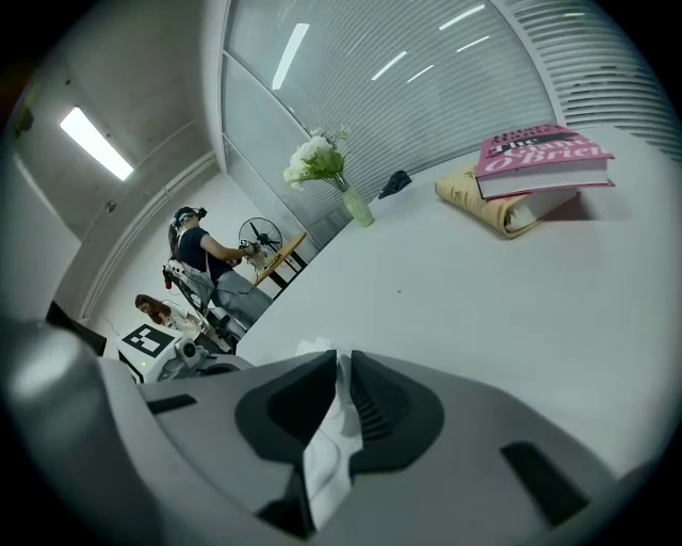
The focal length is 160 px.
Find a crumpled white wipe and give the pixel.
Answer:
(328,433)

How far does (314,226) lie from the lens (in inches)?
71.12

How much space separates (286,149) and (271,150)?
25.1 centimetres

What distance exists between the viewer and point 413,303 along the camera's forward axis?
0.589 ft

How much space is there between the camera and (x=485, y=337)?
0.336 ft

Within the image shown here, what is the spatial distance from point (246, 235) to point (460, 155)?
2.902 metres

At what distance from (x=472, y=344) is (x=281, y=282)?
177.7 centimetres

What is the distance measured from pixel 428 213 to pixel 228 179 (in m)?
3.527

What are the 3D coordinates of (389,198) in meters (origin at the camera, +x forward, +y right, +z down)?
(0.578, 0.177, -0.287)

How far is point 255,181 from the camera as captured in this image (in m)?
1.859

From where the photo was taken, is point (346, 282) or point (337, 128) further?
point (337, 128)

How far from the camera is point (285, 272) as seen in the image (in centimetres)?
299.6

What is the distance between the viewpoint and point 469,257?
168mm

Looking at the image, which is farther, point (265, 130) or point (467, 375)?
point (265, 130)

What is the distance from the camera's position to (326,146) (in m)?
0.331

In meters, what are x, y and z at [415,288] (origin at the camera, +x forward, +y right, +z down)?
(0.195, 0.091, 0.020)

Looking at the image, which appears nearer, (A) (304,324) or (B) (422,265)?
(B) (422,265)

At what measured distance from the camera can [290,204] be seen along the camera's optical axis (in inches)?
69.05
